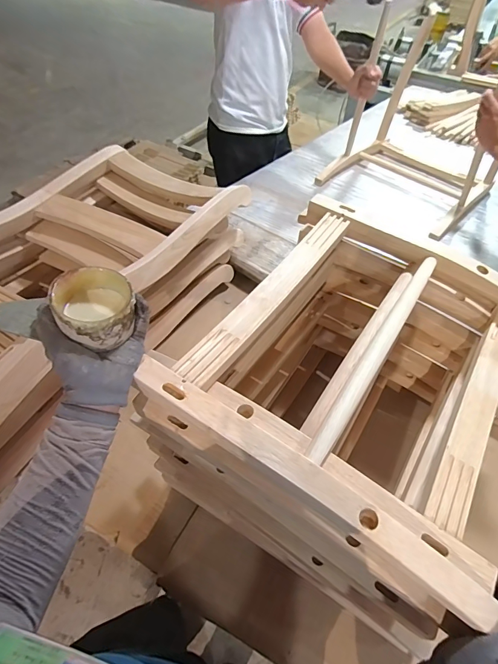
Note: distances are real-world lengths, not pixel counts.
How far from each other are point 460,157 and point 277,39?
0.902m

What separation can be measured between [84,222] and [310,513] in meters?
0.785

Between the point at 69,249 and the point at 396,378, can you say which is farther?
the point at 69,249

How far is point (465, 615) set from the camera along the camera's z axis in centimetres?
32.2

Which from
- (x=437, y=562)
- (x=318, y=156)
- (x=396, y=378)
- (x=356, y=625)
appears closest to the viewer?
(x=437, y=562)

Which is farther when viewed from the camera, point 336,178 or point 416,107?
point 416,107

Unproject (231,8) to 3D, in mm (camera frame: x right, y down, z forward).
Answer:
(-53, -993, 1217)

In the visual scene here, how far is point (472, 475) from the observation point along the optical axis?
1.376 ft

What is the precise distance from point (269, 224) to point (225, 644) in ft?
4.243

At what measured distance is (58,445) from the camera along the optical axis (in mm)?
378

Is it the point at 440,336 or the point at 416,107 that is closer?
the point at 440,336

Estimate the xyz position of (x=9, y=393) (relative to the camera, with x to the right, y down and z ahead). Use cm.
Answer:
(-36.8, 9.6, 60.4)

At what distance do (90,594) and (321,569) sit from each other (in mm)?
1127

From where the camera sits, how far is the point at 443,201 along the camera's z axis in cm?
132.7

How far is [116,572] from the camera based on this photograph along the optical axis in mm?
1263

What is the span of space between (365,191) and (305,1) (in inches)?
22.01

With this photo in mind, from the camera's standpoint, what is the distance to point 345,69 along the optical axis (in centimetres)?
133.8

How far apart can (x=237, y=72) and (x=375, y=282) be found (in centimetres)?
108.3

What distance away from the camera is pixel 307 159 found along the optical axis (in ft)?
5.001

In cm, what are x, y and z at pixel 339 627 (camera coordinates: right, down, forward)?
(14.3, 46.3, 57.6)

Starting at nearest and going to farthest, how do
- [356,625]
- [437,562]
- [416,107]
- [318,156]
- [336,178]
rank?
[437,562], [356,625], [336,178], [318,156], [416,107]

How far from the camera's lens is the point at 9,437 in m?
0.681

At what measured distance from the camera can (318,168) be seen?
4.735ft
